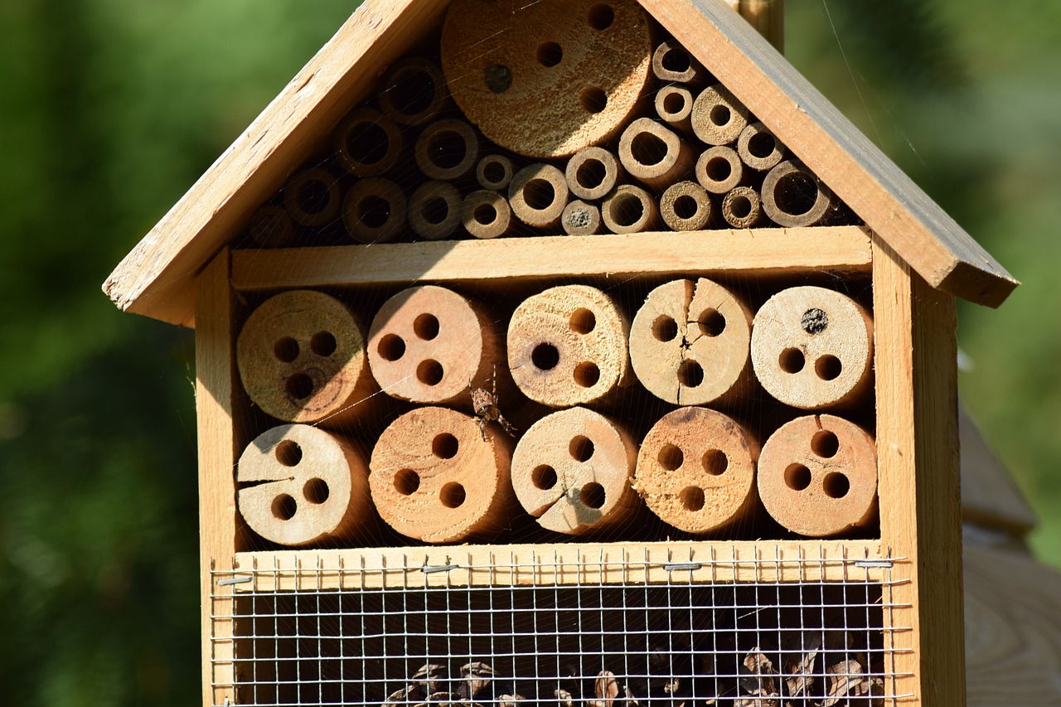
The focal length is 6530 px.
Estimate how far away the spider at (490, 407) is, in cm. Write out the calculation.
Opposite edges: (493, 367), (516, 435)
Real span ≈ 2.1 cm
Span in pixels = √((516 - 493)² + (435 - 367)²) = 72 px
Distance = focal length × real span / span in pixels = 6530 × 2.1 / 72 = 190.5 cm
